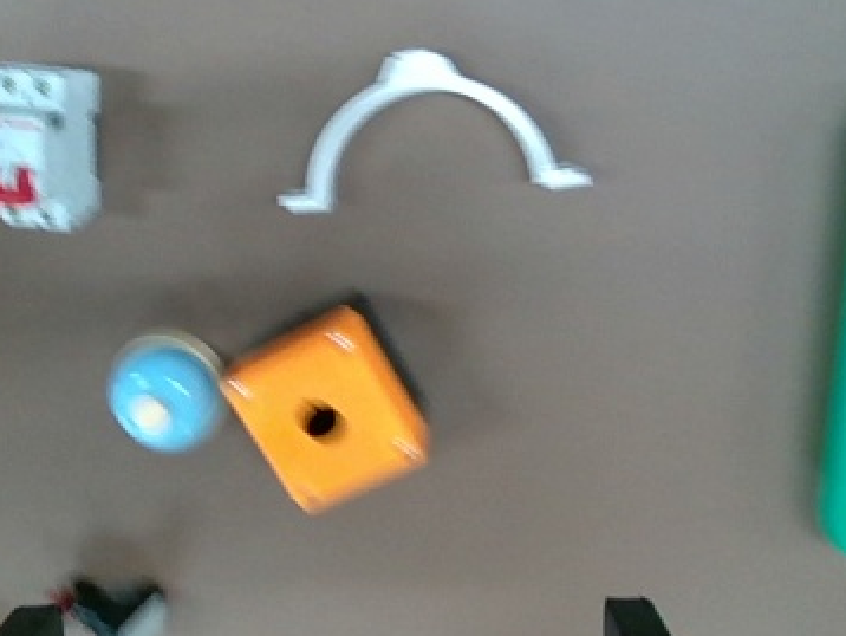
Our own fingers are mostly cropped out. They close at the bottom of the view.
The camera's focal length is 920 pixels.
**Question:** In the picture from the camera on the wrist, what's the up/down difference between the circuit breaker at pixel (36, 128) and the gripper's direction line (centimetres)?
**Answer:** Shift 10.2 cm up to line up.

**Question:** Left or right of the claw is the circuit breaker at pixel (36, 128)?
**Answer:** left

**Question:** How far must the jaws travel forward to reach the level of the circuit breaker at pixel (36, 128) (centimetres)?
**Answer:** Roughly 27.8 cm.

